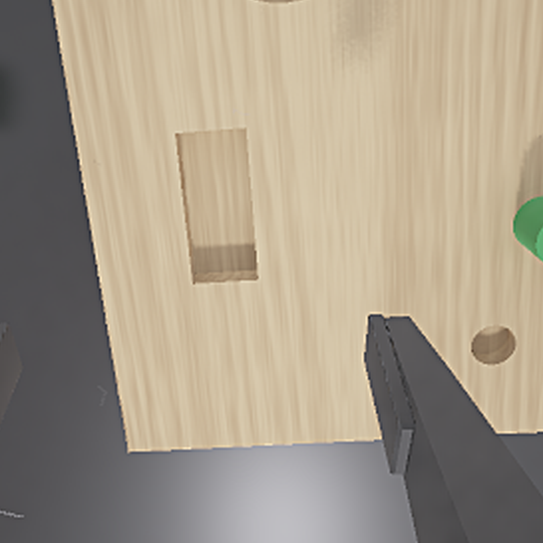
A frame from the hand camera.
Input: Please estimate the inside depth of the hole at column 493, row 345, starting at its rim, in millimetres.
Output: 5
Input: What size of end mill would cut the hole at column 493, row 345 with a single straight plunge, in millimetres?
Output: 10
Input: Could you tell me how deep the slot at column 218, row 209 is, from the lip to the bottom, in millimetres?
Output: 6
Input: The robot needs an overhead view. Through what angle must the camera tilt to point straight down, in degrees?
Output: 22
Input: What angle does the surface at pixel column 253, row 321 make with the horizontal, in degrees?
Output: 0
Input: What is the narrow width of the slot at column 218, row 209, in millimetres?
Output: 15
